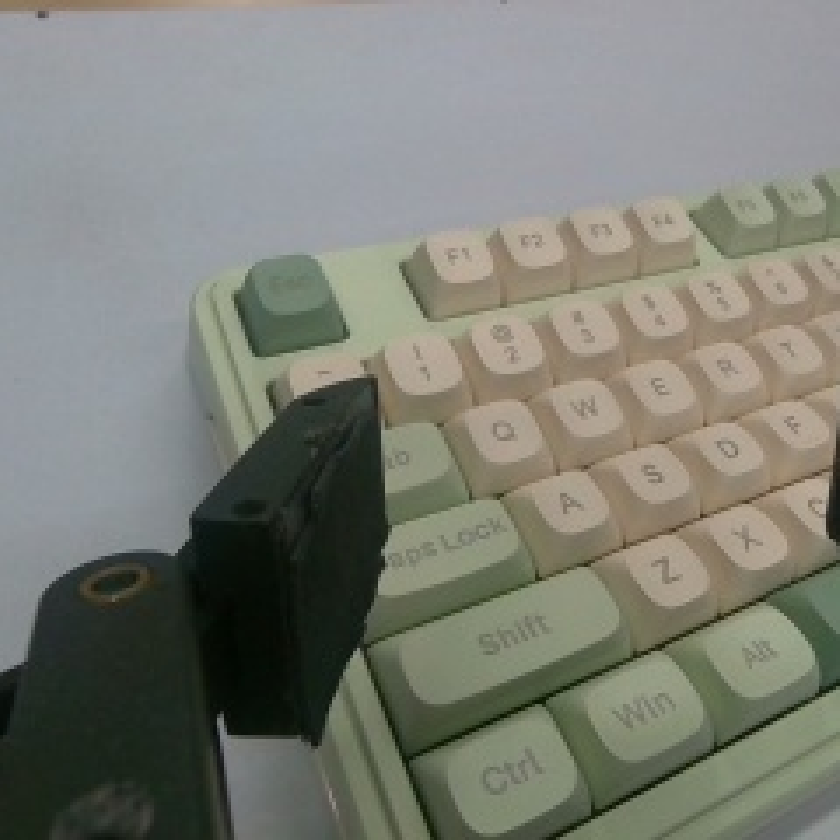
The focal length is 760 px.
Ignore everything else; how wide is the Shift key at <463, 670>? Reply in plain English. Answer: 0.7 in or so.
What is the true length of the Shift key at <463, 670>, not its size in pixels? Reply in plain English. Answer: 1.6 in or so.
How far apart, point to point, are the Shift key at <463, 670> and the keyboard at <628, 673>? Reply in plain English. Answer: Around 1.0 in, point to point.
